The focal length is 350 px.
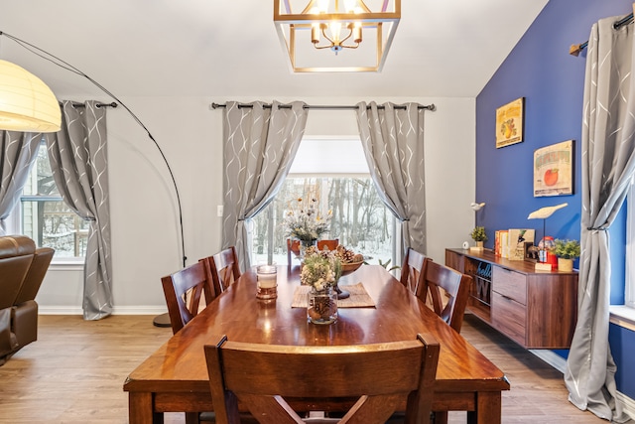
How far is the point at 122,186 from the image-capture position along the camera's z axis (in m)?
3.79

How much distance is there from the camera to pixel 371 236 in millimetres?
3969

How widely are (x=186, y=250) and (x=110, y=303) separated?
3.19 feet

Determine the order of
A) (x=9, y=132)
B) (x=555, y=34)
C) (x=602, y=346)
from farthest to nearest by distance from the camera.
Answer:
(x=9, y=132), (x=555, y=34), (x=602, y=346)

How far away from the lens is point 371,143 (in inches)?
145

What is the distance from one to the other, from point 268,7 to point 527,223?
2824 millimetres

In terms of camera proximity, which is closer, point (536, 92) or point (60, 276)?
point (536, 92)

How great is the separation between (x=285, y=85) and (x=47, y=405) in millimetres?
3186

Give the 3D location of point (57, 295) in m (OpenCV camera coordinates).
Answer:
(-2.89, 0.93, 3.83)

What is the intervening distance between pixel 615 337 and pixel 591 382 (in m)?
0.32

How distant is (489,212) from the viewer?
352cm

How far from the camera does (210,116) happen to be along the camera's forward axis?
3785 millimetres

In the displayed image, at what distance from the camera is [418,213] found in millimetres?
3684

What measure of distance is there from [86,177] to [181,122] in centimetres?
114

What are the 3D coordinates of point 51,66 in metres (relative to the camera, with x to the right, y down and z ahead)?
(-2.57, -1.41, 3.33)

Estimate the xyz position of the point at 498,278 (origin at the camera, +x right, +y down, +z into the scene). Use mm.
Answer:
(1393, 511, 2654)

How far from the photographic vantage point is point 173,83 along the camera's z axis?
11.7 feet

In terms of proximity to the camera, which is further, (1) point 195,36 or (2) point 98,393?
(1) point 195,36

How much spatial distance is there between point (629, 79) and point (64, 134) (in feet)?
15.6

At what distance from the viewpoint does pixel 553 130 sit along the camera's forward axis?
2629 millimetres

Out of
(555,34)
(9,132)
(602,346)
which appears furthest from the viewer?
(9,132)

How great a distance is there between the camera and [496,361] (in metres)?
2.64

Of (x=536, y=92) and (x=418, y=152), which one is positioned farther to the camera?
(x=418, y=152)
